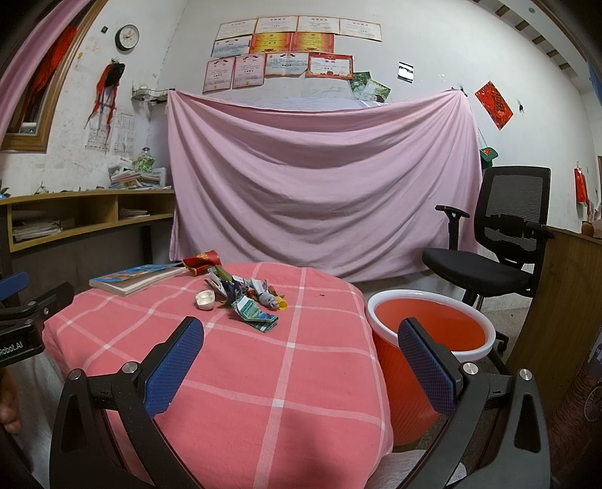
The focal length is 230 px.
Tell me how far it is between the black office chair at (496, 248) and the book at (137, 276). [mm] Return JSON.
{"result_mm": 1403}
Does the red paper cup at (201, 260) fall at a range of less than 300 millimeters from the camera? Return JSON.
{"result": false}
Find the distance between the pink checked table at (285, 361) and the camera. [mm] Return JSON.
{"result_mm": 225}
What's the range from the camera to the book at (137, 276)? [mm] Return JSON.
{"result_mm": 382}
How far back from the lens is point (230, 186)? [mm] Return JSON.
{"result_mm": 1146}
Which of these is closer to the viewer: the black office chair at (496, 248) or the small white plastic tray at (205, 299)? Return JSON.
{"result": "small white plastic tray"}
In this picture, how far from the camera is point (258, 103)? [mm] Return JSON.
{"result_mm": 1114}
